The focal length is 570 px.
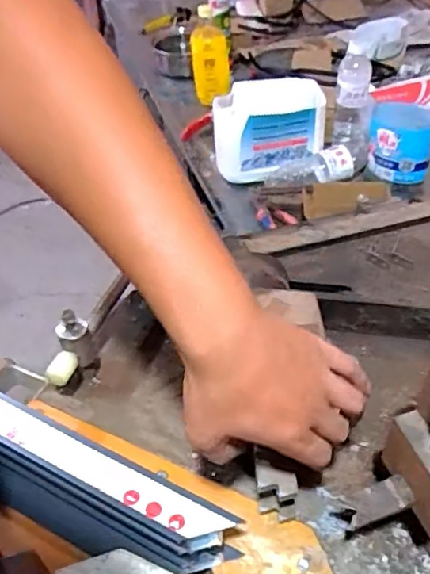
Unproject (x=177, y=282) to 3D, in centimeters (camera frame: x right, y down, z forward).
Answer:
(-2.0, -0.1, 33.3)

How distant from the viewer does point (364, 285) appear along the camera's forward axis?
2.047 ft

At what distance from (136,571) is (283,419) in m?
0.150

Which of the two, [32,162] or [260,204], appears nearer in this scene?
[32,162]

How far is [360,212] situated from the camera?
2.383 feet

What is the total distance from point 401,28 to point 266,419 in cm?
150.7

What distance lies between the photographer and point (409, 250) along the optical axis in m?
0.678

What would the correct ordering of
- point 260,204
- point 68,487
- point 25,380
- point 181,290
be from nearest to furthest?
point 181,290 < point 68,487 < point 25,380 < point 260,204

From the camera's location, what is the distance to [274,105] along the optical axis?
109.2 centimetres

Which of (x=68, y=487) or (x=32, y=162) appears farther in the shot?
(x=68, y=487)

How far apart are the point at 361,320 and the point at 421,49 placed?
1395 mm

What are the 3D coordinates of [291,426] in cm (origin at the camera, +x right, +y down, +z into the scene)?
(5.1, 9.3, 36.9)

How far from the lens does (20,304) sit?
7.393 feet

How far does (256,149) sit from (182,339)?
849 mm

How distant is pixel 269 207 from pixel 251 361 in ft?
2.475

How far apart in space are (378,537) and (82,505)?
24.8 cm

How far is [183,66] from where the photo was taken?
166.1 cm

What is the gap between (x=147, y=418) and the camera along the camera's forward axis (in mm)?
566

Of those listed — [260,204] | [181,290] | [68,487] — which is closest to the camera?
[181,290]

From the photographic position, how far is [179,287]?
1.092ft

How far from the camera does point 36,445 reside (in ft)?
1.529

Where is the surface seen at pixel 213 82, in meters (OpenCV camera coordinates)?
(0.001, -0.501, 1.455)

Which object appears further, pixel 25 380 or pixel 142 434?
pixel 25 380
